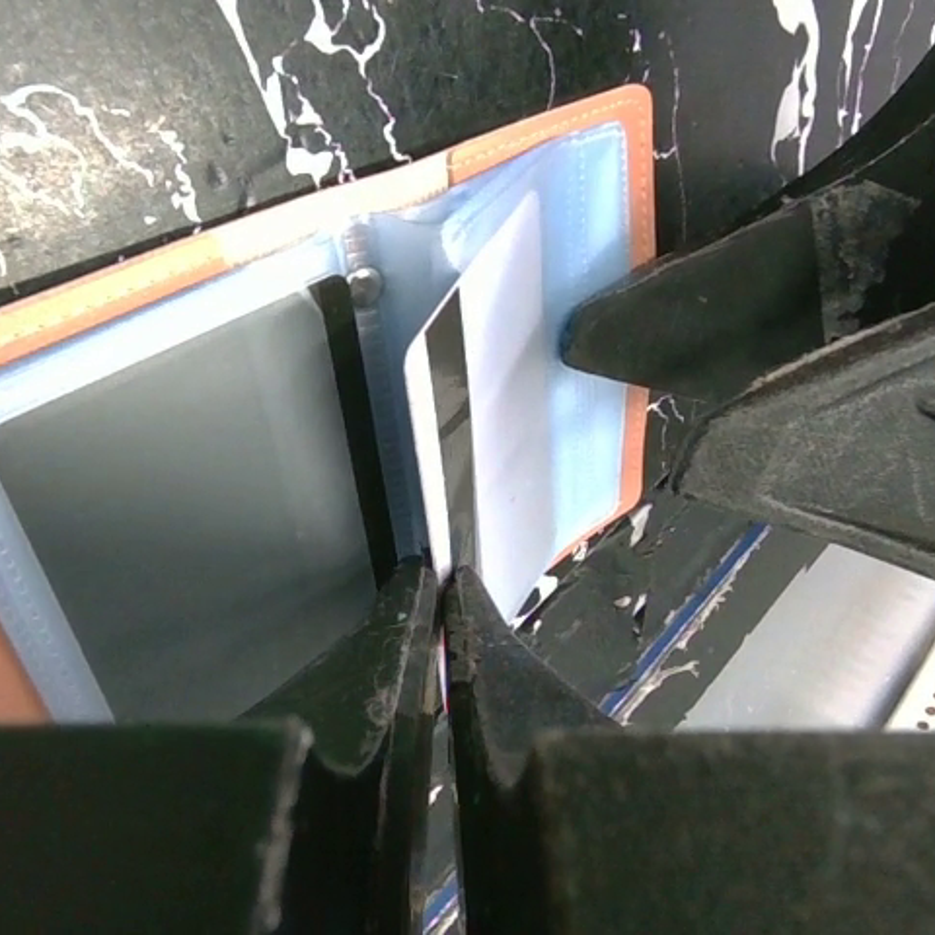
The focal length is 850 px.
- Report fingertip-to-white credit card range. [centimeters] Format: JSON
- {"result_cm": 3.8}
